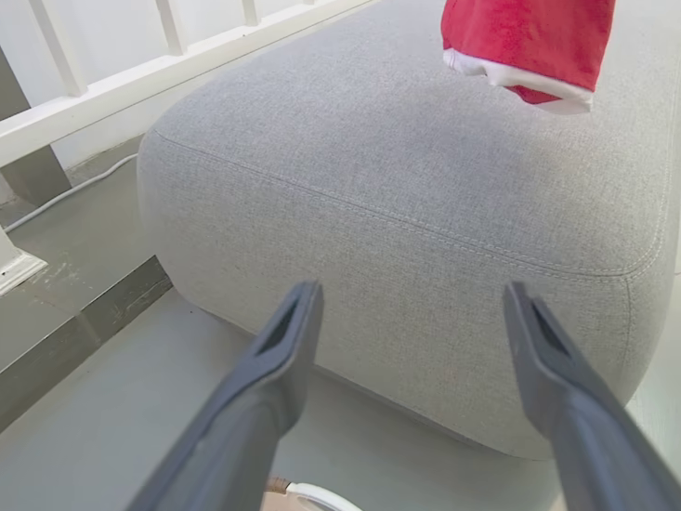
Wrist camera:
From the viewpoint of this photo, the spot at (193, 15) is 37.1 inches away.
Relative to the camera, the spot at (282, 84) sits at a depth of 19.3 inches.
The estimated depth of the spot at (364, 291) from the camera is 15.3 inches.
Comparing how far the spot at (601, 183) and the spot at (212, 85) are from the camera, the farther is the spot at (212, 85).
